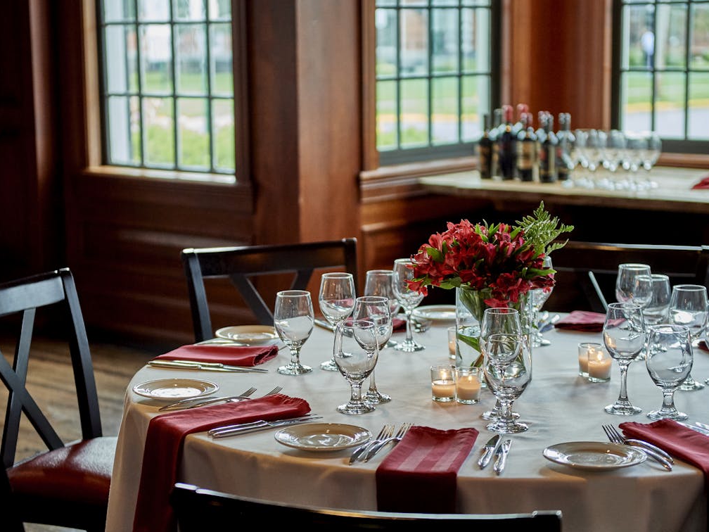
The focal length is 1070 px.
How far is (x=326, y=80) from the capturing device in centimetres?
445

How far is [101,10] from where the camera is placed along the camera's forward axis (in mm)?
5093

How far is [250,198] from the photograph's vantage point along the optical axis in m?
4.60

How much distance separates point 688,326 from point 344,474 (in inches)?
37.0

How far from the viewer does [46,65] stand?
5.15m

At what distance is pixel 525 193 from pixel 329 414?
107 inches

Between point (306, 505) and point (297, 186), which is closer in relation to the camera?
point (306, 505)

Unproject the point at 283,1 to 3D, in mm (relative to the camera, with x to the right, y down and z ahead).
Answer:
(-285, -1069, 4329)

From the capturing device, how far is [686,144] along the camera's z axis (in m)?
5.10

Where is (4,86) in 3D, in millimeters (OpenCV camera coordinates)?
(-1732, -890, 5277)

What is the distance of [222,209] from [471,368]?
112 inches

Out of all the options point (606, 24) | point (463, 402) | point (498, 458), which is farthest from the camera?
point (606, 24)

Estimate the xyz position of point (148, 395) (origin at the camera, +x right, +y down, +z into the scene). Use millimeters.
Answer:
(-390, 245, 2027)

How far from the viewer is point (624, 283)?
2442mm

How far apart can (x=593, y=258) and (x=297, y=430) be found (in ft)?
4.63

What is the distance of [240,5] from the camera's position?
176 inches

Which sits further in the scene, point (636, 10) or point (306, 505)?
point (636, 10)

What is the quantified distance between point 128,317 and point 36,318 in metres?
0.59

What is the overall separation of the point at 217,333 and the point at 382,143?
2419 mm

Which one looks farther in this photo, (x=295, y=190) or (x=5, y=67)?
(x=5, y=67)

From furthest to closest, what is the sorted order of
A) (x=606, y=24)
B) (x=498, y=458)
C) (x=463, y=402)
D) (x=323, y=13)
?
1. (x=606, y=24)
2. (x=323, y=13)
3. (x=463, y=402)
4. (x=498, y=458)

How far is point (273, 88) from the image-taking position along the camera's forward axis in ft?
14.6

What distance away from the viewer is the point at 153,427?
1885 mm
